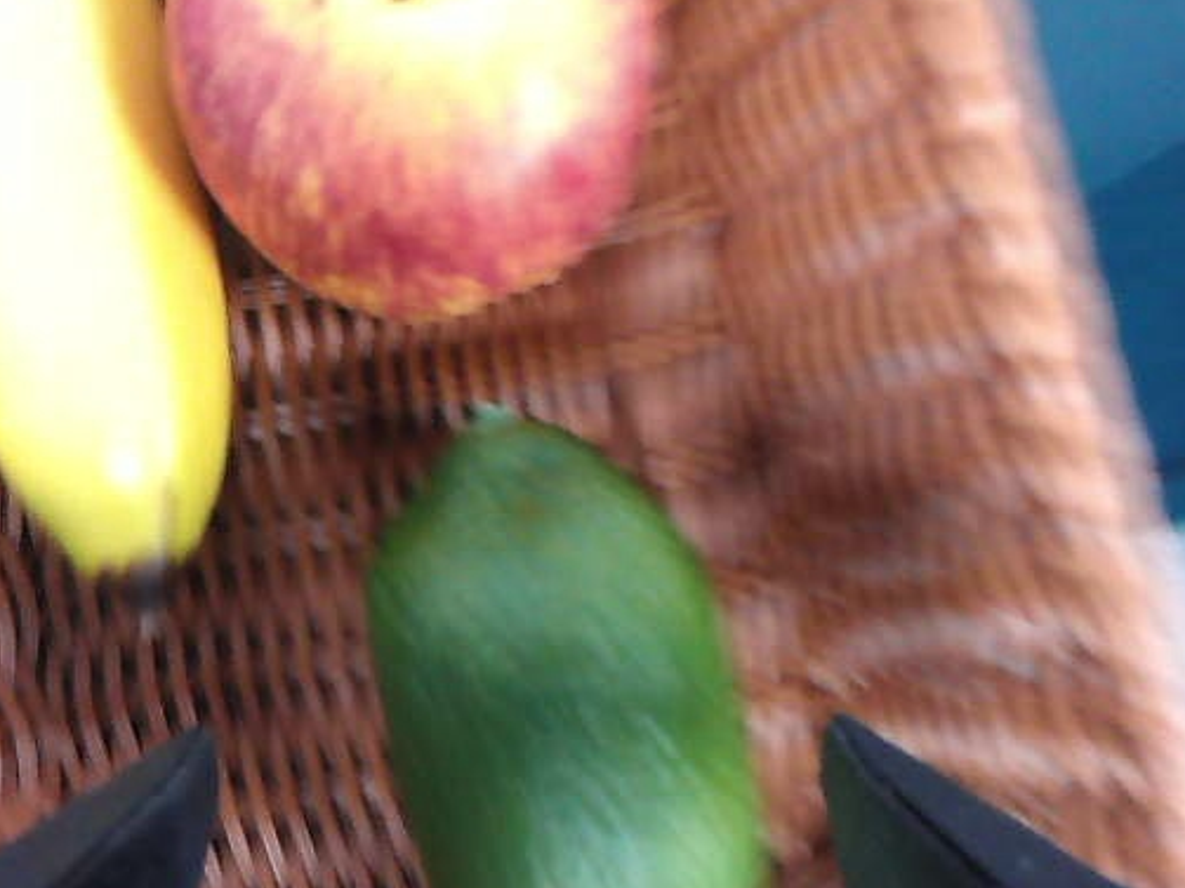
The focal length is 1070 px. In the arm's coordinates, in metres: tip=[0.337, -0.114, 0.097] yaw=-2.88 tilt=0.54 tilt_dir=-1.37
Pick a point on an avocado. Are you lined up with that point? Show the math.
Avocado: at (566, 717)
Where the gripper would land: (528, 747)
Offset right in the picture ≈ 0.005 m
Offset up in the picture ≈ 0.004 m
Picture right, in the arm's axes = (cos(yaw), sin(yaw)) = (cos(-2.88), sin(-2.88)) = (-0.966, -0.259)
Picture up, in the arm's axes = (-sin(yaw), cos(yaw)) = (0.259, -0.966)
Move = offset right × picture right + offset up × picture up = 0.005 × (-0.966, -0.259) + 0.004 × (0.259, -0.966) = (-0.004, -0.005) m
New position = tip + move = (0.337, -0.114) + (-0.004, -0.005) = (0.333, -0.119) m
Distance to move = √((-0.004)² + (-0.005)²) = 0.006 m
Lined up (within 0.02 m)? 0.006 < 0.02, so yes
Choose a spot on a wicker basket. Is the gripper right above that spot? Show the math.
Wicker basket: at (886, 401)
Where the gripper would land: (528, 747)
Offset right in the picture ≈ 0.057 m
Offset up in the picture ≈ 0.051 m
Picture right, in the arm's axes = (cos(yaw), sin(yaw)) = (cos(-2.88), sin(-2.88)) = (-0.966, -0.259)
Picture up, in the arm's axes = (-sin(yaw), cos(yaw)) = (0.259, -0.966)
Move = offset right × picture right + offset up × picture up = 0.057 × (-0.966, -0.259) + 0.051 × (0.259, -0.966) = (-0.042, -0.064) m
New position = tip + move = (0.337, -0.114) + (-0.042, -0.064) = (0.295, -0.178) m
Distance to move = √((-0.042)² + (-0.064)²) = 0.077 m
Lined up (within 0.02 m)? 0.077 ≥ 0.02, so no
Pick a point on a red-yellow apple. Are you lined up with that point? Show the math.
Red-yellow apple: at (411, 107)
Where the gripper would land: (528, 747)
Offset right in the picture ≈ -0.015 m
Offset up in the picture ≈ 0.080 m
Picture right, in the arm's axes = (cos(yaw), sin(yaw)) = (cos(-2.88), sin(-2.88)) = (-0.966, -0.259)
Picture up, in the arm's axes = (-sin(yaw), cos(yaw)) = (0.259, -0.966)
Move = offset right × picture right + offset up × picture up = -0.015 × (-0.966, -0.259) + 0.080 × (0.259, -0.966) = (0.035, -0.073) m
New position = tip + move = (0.337, -0.114) + (0.035, -0.073) = (0.372, -0.187) m
Distance to move = √(0.035² + (-0.073)²) = 0.081 m
Lined up (within 0.02 m)? 0.081 ≥ 0.02, so no
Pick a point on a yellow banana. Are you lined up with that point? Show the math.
Yellow banana: at (62, 236)
Where the gripper would land: (528, 747)
Offset right in the picture ≈ -0.065 m
Offset up in the picture ≈ 0.071 m
Picture right, in the arm's axes = (cos(yaw), sin(yaw)) = (cos(-2.88), sin(-2.88)) = (-0.966, -0.259)
Picture up, in the arm's axes = (-sin(yaw), cos(yaw)) = (0.259, -0.966)
Move = offset right × picture right + offset up × picture up = -0.065 × (-0.966, -0.259) + 0.071 × (0.259, -0.966) = (0.081, -0.052) m
New position = tip + move = (0.337, -0.114) + (0.081, -0.052) = (0.418, -0.166) m
Distance to move = √(0.081² + (-0.052)²) = 0.096 m
Lined up (within 0.02 m)? 0.096 ≥ 0.02, so no
